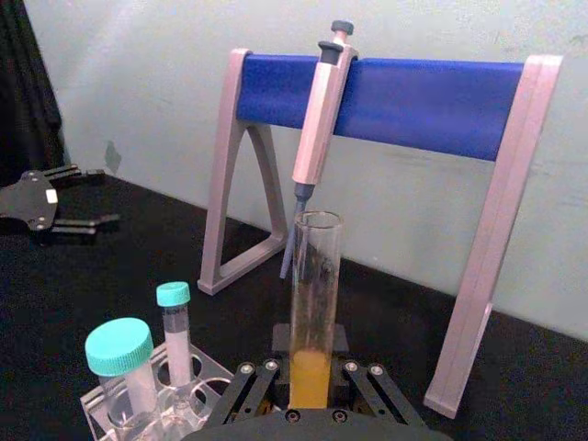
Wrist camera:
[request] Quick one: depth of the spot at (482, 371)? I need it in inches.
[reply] 13.4 inches
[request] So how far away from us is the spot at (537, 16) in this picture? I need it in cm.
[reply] 31.3 centimeters
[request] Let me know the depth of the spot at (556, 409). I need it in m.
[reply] 0.306 meters
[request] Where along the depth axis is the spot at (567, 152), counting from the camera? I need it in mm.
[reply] 336 millimeters
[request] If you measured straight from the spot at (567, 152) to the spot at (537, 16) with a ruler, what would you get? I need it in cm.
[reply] 12.5 centimeters
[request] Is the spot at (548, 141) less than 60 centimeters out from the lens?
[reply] yes
